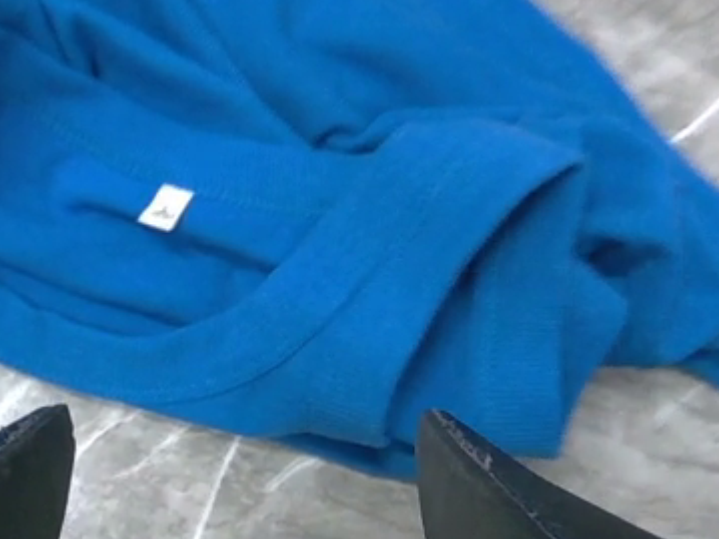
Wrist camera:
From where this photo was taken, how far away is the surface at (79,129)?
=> Roughly 25.8 cm.
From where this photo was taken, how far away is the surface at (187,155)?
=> Roughly 25.0 cm.
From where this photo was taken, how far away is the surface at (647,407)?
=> Roughly 29.3 cm.
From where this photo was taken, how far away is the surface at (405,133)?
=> Roughly 23.4 cm.
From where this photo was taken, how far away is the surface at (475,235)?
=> Roughly 22.1 cm.
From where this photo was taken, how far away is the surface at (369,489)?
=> Roughly 27.2 cm.
